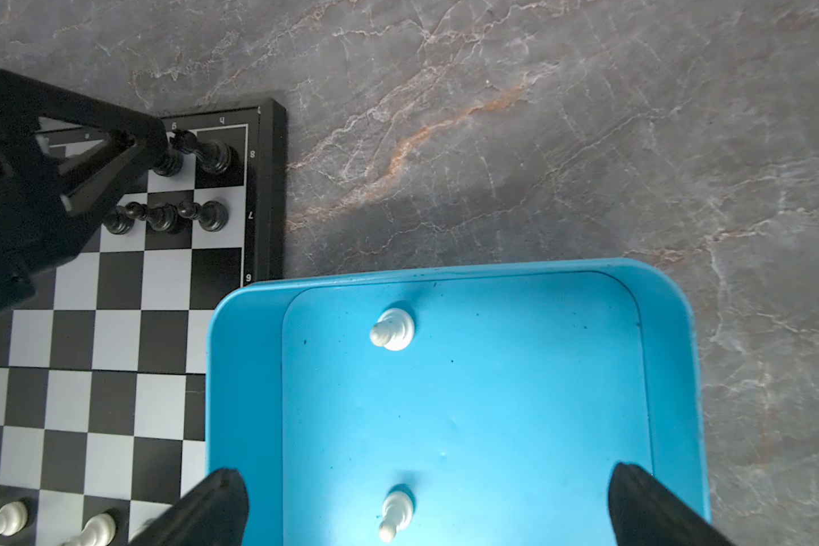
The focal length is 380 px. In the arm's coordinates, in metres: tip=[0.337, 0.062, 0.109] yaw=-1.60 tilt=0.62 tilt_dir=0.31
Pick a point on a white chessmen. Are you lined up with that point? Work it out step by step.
White chessmen: at (12, 516)
Spot straight below the gripper: (466, 399)
Error right in the image ≈ -0.254 m
Error up in the image ≈ -0.066 m
Image right, in the arm's axes = (cos(yaw), sin(yaw)) = (cos(-1.60), sin(-1.60)) = (-0.029, -1.000)
Image up, in the arm's axes = (-sin(yaw), cos(yaw)) = (1.000, -0.029)
Move = error right × image right + error up × image up = -0.254 × (-0.029, -1.000) + (-0.066) × (1.000, -0.029) = (-0.059, 0.256) m
Goal = tip + move = (0.337, 0.062) + (-0.059, 0.256) = (0.278, 0.318) m
Length of the move = √((-0.059)² + 0.256²) = 0.263 m
Lined up (within 0.02 m)? 0.263 ≥ 0.02, so no
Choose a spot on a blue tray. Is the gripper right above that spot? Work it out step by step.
Blue tray: at (541, 381)
Spot straight below the gripper: (466, 399)
Error right in the image ≈ 0.036 m
Error up in the image ≈ 0.009 m
Image right, in the arm's axes = (cos(yaw), sin(yaw)) = (cos(-1.60), sin(-1.60)) = (-0.029, -1.000)
Image up, in the arm's axes = (-sin(yaw), cos(yaw)) = (1.000, -0.029)
Move = error right × image right + error up × image up = 0.036 × (-0.029, -1.000) + 0.009 × (1.000, -0.029) = (0.008, -0.036) m
Goal = tip + move = (0.337, 0.062) + (0.008, -0.036) = (0.345, 0.026) m
Length of the move = √(0.008² + (-0.036)²) = 0.037 m
Lined up (within 0.02 m)? 0.037 ≥ 0.02, so no
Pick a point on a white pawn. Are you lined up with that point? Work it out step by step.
White pawn: at (99, 530)
Spot straight below the gripper: (466, 399)
Error right in the image ≈ -0.193 m
Error up in the image ≈ -0.068 m
Image right, in the arm's axes = (cos(yaw), sin(yaw)) = (cos(-1.60), sin(-1.60)) = (-0.029, -1.000)
Image up, in the arm's axes = (-sin(yaw), cos(yaw)) = (1.000, -0.029)
Move = error right × image right + error up × image up = -0.193 × (-0.029, -1.000) + (-0.068) × (1.000, -0.029) = (-0.062, 0.195) m
Goal = tip + move = (0.337, 0.062) + (-0.062, 0.195) = (0.275, 0.257) m
Length of the move = √((-0.062)² + 0.195²) = 0.205 m
Lined up (within 0.02 m)? 0.205 ≥ 0.02, so no
